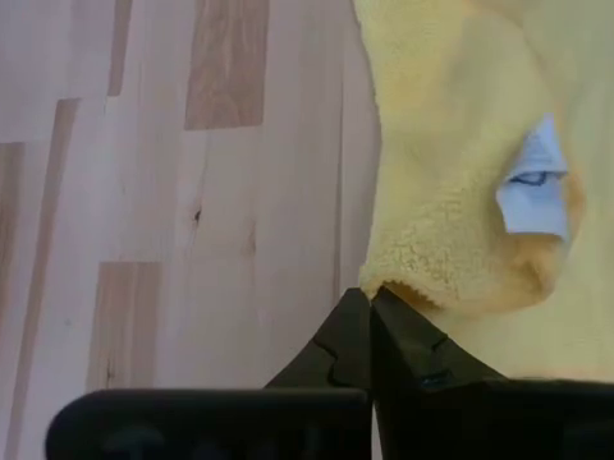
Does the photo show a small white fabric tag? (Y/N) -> Y.
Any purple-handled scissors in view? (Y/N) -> N.
